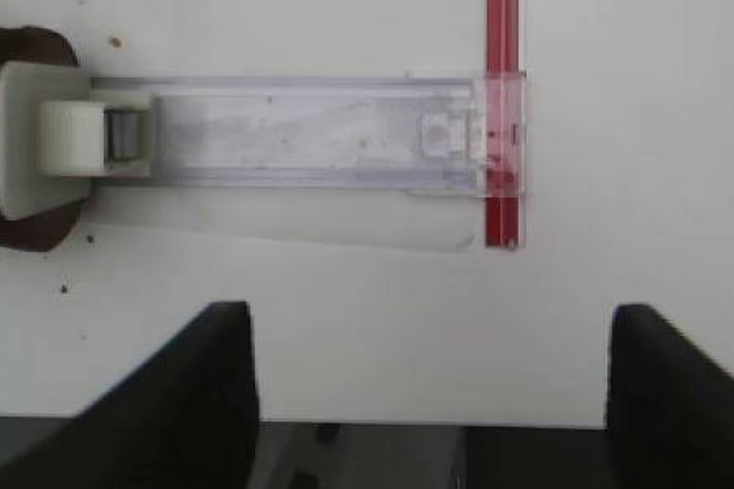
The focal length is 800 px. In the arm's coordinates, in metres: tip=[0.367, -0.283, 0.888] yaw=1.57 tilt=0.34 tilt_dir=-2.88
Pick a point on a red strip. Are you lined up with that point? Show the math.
Red strip: at (504, 53)
Spot straight below the gripper: (466, 230)
Error right in the image ≈ 0.011 m
Error up in the image ≈ 0.055 m
Image right, in the arm's axes = (cos(yaw), sin(yaw)) = (cos(1.57), sin(1.57)) = (0.001, 1.000)
Image up, in the arm's axes = (-sin(yaw), cos(yaw)) = (-1.000, 0.001)
Move = error right × image right + error up × image up = 0.011 × (0.001, 1.000) + 0.055 × (-1.000, 0.001) = (-0.055, 0.011) m
Goal = tip + move = (0.367, -0.283) + (-0.055, 0.011) = (0.312, -0.272) m
Distance to move = √((-0.055)² + 0.011²) = 0.056 m
Lined up (within 0.02 m)? 0.056 ≥ 0.02, so no
